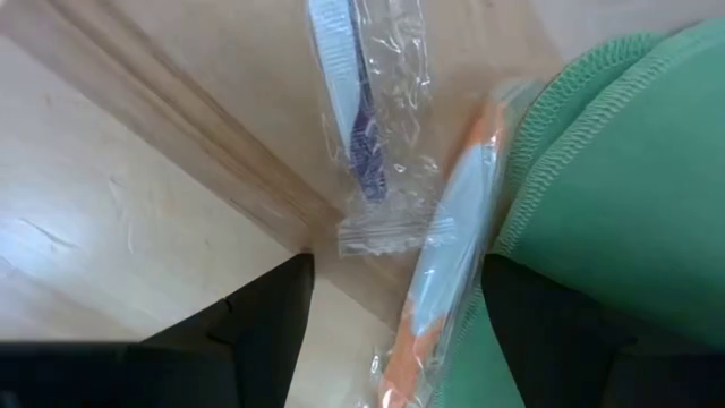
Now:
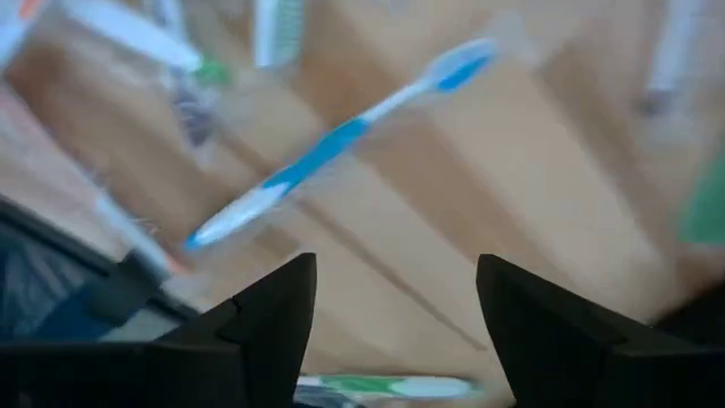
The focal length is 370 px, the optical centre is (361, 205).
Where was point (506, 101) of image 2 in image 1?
out of view
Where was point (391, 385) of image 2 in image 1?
out of view
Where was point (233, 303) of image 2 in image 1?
on the gripper
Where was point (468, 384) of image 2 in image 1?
out of view
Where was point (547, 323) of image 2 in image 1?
on the gripper
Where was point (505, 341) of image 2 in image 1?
on the gripper
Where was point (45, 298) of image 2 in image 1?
out of view
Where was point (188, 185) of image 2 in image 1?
out of view
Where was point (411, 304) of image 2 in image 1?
out of view
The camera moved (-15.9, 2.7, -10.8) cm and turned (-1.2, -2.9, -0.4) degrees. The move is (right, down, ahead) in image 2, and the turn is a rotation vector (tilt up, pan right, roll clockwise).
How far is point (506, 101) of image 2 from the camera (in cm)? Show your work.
Same point in image 1: out of view, so can't triangulate
Estimated depth ≈ 18.5 cm
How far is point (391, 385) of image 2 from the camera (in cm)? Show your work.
Same point in image 1: out of view, so can't triangulate
Estimated depth ≈ 26.8 cm
